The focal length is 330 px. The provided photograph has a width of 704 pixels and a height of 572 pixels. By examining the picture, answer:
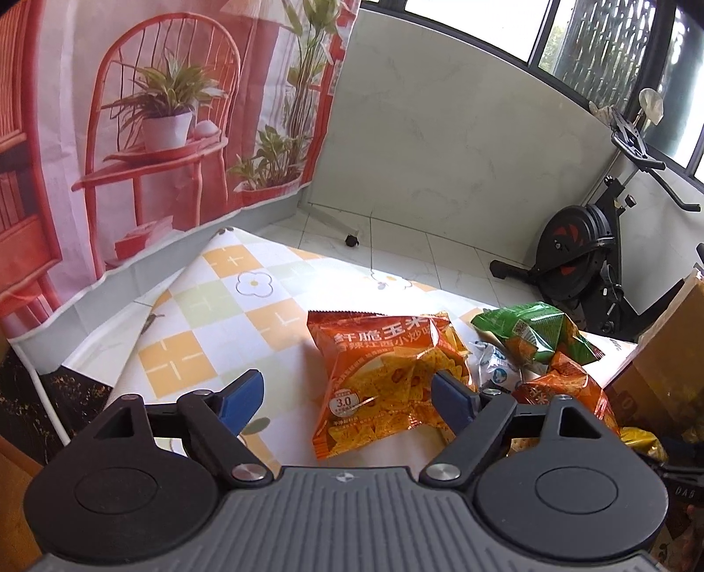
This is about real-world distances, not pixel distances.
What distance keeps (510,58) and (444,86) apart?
412 mm

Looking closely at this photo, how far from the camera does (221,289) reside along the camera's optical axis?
12.33 inches

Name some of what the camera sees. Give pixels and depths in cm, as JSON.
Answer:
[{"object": "orange snack bag", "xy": [387, 378], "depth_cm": 20.5}, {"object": "table", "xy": [211, 308], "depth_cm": 29.2}]

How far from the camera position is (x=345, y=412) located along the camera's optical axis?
19.5 cm

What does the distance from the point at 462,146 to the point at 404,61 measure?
0.467m

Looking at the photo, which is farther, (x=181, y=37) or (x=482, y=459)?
(x=181, y=37)

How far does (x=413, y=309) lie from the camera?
371 mm

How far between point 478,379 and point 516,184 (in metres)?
1.452

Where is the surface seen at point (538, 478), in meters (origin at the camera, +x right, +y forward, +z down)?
(0.039, 0.050, 0.037)

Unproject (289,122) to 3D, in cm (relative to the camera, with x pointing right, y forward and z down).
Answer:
(-17.5, 94.5, -56.4)

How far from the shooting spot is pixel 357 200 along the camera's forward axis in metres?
1.543

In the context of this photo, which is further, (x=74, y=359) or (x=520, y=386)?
(x=74, y=359)

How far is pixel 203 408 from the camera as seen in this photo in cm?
8.7

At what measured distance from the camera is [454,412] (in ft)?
0.366

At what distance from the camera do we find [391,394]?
8.05 inches

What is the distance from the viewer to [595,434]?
0.208ft

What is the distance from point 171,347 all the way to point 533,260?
1830 millimetres
